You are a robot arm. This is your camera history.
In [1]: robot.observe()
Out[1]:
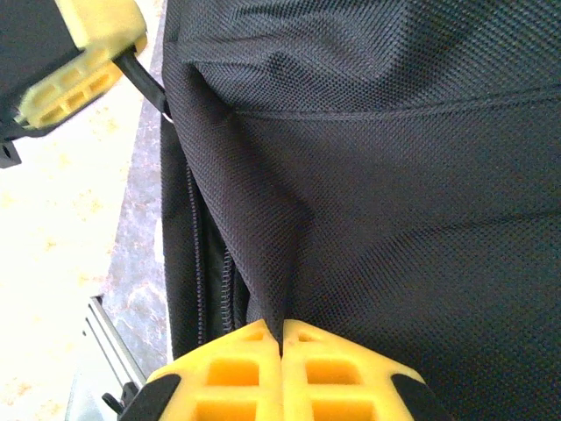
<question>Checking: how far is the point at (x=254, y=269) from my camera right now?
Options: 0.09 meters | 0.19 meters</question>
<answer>0.09 meters</answer>
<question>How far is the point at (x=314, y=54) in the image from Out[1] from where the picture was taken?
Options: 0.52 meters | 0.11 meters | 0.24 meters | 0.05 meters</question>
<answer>0.11 meters</answer>
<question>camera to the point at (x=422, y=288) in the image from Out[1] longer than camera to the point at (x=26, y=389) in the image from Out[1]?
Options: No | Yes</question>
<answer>No</answer>
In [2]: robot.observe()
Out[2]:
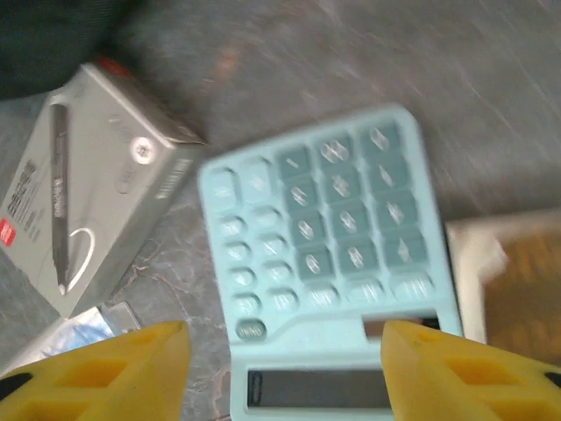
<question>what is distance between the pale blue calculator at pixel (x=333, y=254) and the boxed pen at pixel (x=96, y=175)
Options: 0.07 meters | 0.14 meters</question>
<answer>0.14 meters</answer>
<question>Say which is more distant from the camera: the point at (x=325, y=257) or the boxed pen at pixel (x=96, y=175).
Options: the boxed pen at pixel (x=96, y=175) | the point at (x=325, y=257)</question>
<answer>the boxed pen at pixel (x=96, y=175)</answer>
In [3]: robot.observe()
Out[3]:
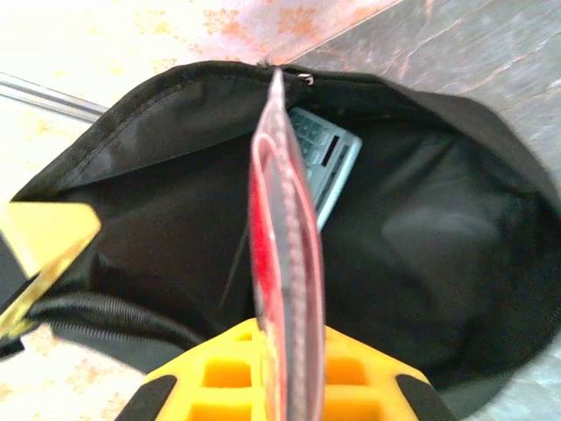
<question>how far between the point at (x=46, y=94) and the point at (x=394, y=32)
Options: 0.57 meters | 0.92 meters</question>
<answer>0.57 meters</answer>
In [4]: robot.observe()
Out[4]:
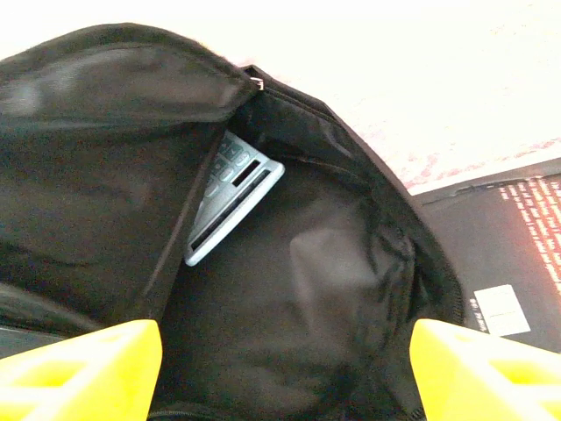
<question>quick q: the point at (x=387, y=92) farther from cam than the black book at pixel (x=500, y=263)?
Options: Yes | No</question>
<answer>Yes</answer>
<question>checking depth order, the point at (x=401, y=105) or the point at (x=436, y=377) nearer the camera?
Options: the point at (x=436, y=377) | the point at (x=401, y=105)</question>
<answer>the point at (x=436, y=377)</answer>
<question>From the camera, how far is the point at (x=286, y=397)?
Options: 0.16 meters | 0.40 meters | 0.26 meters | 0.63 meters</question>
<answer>0.26 meters</answer>
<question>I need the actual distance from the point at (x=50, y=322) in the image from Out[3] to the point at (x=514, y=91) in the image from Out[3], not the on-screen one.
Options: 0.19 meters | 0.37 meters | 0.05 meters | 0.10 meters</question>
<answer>0.37 meters</answer>
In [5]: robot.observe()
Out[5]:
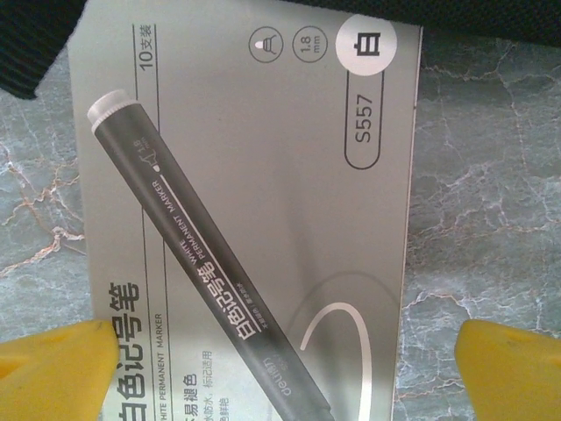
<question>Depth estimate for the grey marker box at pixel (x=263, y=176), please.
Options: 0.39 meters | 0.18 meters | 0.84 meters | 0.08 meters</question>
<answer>0.08 meters</answer>
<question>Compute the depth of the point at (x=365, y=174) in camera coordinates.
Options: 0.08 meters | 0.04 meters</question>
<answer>0.08 meters</answer>
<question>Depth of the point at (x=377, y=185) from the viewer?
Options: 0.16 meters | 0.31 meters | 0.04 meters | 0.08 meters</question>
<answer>0.08 meters</answer>
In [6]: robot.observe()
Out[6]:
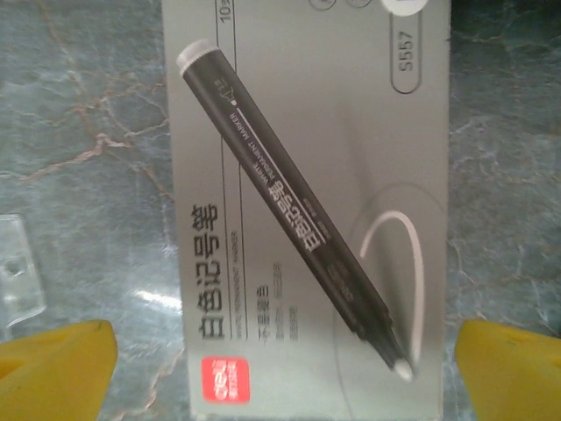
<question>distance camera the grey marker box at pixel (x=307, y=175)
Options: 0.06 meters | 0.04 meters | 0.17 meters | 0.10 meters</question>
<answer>0.10 meters</answer>
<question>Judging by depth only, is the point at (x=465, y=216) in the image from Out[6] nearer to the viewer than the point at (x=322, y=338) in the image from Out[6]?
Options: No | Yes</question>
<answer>No</answer>
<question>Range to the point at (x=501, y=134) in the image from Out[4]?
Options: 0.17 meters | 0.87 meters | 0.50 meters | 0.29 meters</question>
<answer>0.29 meters</answer>
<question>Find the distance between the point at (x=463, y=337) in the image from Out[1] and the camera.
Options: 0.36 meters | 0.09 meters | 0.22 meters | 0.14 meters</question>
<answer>0.09 meters</answer>
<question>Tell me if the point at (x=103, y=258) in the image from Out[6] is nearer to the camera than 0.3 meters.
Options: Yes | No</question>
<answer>Yes</answer>
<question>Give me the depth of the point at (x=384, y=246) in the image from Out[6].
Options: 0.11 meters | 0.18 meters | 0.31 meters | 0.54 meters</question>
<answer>0.11 meters</answer>
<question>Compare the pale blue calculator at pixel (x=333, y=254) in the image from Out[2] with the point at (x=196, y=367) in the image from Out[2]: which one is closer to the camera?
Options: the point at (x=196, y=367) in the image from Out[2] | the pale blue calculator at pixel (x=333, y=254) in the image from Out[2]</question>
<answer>the pale blue calculator at pixel (x=333, y=254) in the image from Out[2]</answer>
